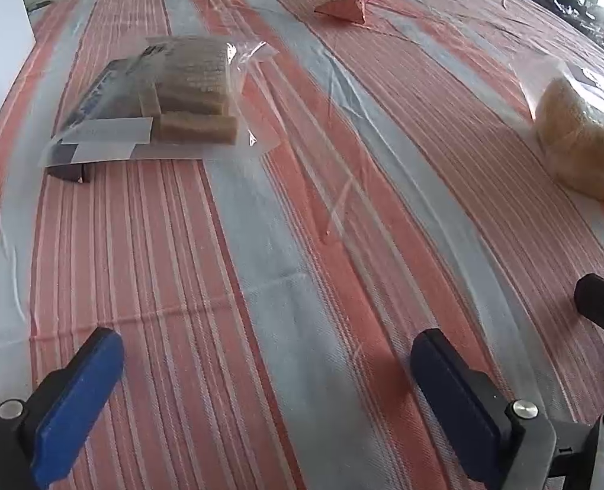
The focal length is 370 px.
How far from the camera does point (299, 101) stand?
19.2 centimetres

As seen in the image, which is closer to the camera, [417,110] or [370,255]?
[370,255]

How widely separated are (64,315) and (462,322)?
147 mm

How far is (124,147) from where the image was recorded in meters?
0.134

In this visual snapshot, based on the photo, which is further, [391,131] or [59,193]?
[391,131]

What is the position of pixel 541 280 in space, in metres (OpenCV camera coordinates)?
(0.108, 0.017, 0.138)

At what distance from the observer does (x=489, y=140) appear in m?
0.190

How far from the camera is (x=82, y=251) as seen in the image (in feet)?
0.419

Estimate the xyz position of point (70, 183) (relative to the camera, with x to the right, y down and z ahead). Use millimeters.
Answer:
(-110, -29, 148)

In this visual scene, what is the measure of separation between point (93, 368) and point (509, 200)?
0.189 metres

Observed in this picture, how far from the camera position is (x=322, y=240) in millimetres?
140

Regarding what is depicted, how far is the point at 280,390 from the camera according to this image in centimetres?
10.7

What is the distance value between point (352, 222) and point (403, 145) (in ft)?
0.198

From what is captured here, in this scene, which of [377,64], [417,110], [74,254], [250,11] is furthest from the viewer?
[250,11]

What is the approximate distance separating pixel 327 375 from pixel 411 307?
4.0 centimetres

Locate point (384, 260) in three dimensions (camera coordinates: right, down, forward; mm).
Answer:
(31, 6, 138)

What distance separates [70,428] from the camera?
6.7 cm

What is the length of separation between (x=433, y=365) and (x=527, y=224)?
0.339 ft

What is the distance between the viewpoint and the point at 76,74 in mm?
206

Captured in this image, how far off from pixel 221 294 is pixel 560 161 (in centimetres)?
19.1

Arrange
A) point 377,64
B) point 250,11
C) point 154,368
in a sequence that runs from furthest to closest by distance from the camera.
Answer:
point 250,11
point 377,64
point 154,368

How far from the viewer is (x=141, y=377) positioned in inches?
4.10

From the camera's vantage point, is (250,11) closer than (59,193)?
No
